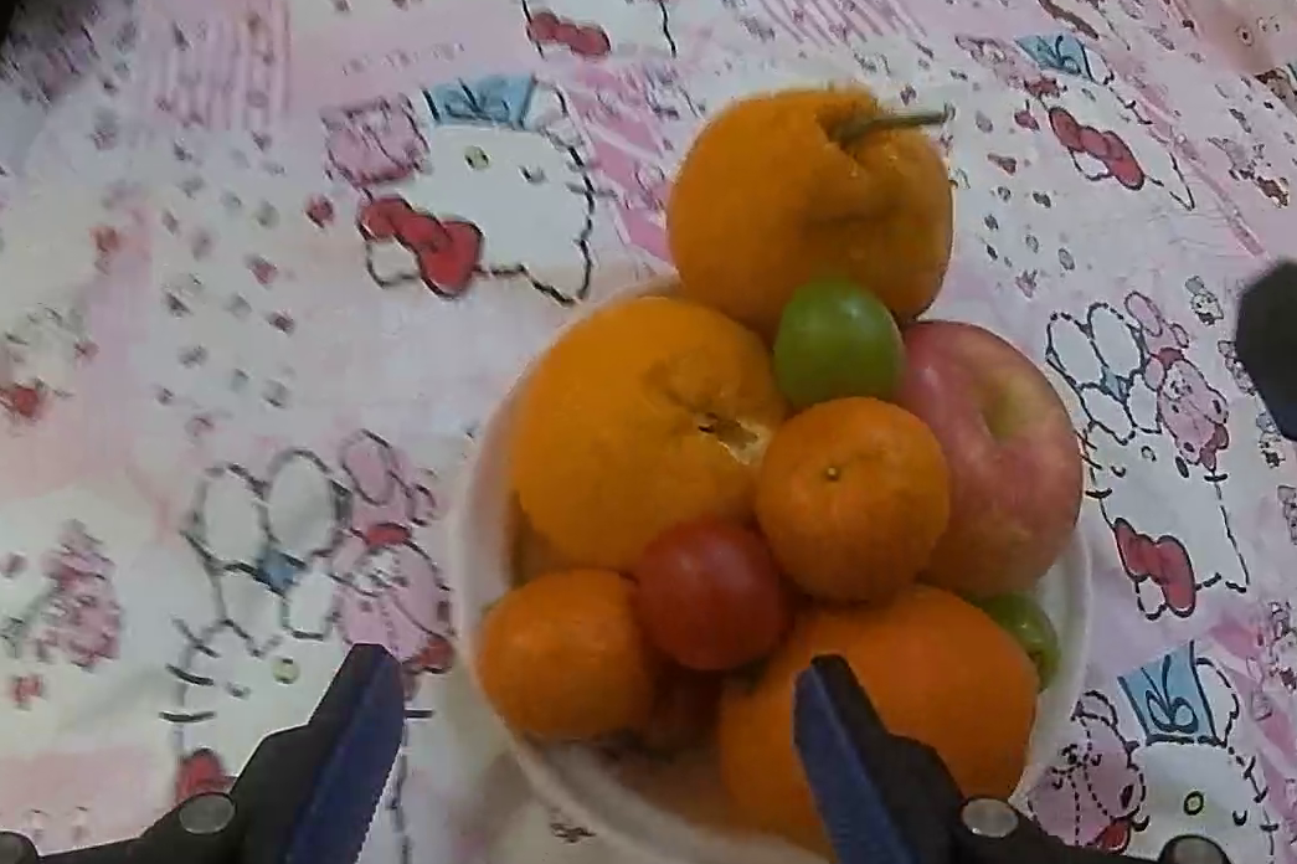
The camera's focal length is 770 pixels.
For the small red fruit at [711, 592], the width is 1.3 inches.
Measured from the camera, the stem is 6.4 inches away.
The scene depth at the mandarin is 5.9 inches.
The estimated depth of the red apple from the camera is 7.0 inches.
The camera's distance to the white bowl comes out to 6.9 inches.
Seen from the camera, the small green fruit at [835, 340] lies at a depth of 6.6 inches.
